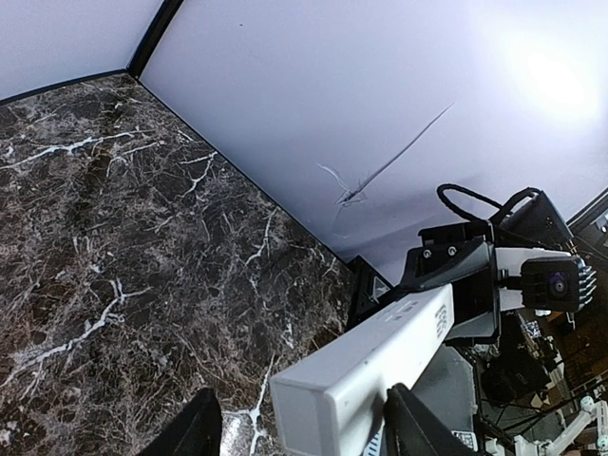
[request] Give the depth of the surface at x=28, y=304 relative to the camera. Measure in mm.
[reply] 258 millimeters
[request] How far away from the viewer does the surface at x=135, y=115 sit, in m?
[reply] 0.551 meters
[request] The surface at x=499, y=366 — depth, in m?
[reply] 2.769 meters
